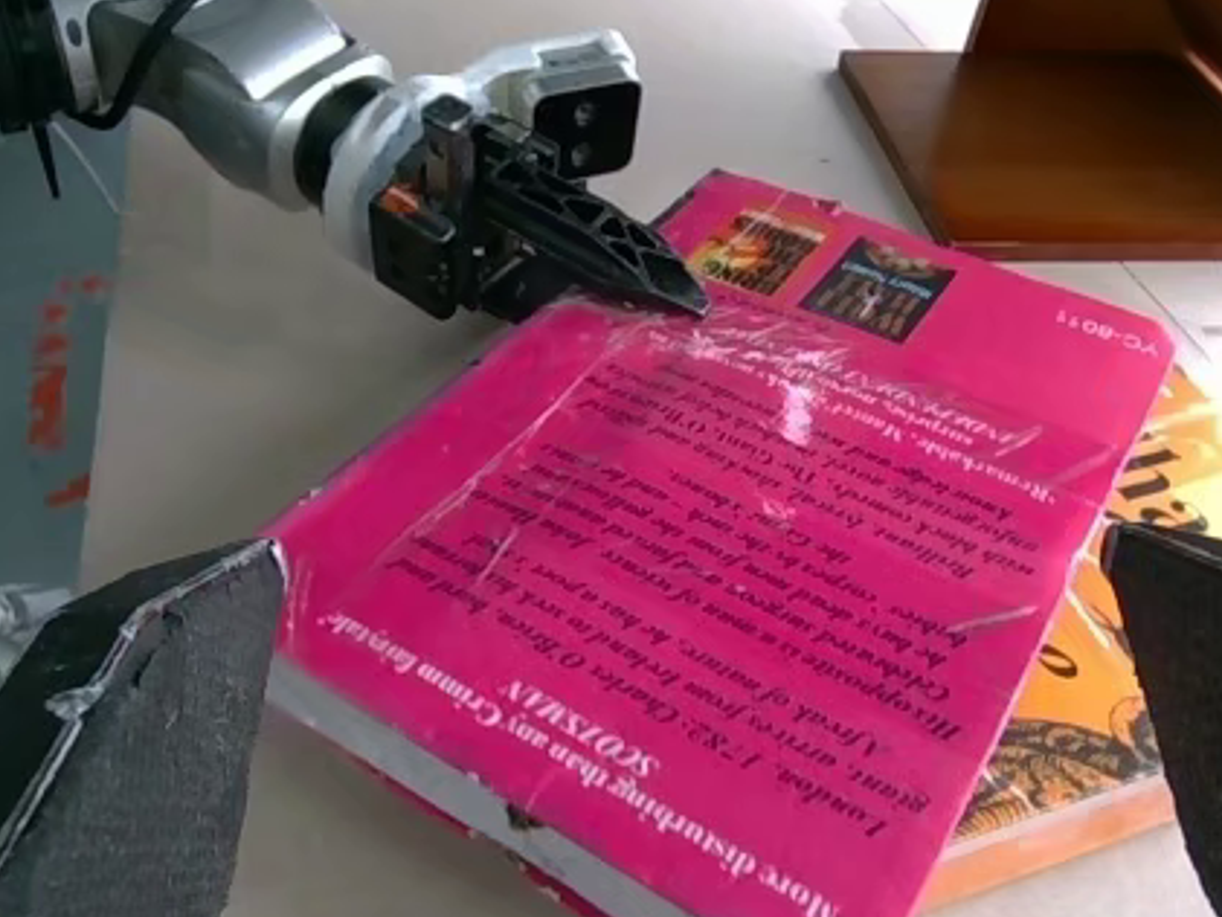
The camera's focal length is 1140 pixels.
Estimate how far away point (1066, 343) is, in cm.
30.0
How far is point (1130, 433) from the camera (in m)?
0.28
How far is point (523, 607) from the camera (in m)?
0.23
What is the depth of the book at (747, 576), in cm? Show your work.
Physical size ~ 14.8 cm
Edges: (419, 412), (1008, 707)
Apparent size = sqrt((1008 - 419)**2 + (707 - 412)**2) = 659 px
Depth = focal length * physical size / apparent size = 1140 * 14.8 / 659 = 25.6 cm
